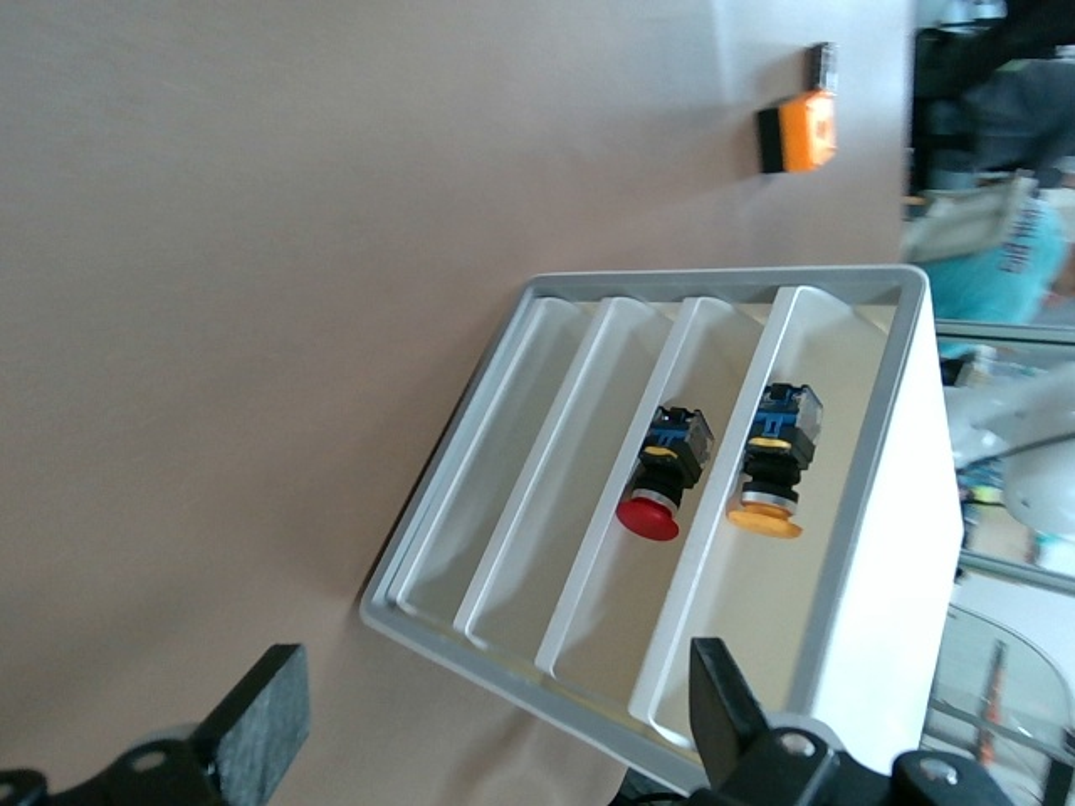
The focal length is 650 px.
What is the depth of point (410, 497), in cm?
47.0
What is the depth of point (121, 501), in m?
0.328
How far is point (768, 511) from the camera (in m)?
0.339
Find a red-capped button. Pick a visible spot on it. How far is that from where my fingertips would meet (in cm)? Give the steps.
Where the fingertips would meet: pixel (501, 656), depth ≈ 16.4 cm
Red-capped button: pixel (644, 516), depth ≈ 37.5 cm
Ahead = object depth - fingertip depth = 37.5 - 16.4 = 21.1 cm
Right of the fingertips ≈ 6.9 cm
Down from the fingertips ≈ -0.1 cm
Straight-line distance = sqrt(ahead^2 + right^2 + down^2) = sqrt(21.1^2 + 6.9^2 + (-0.1)^2) = 22.2 cm
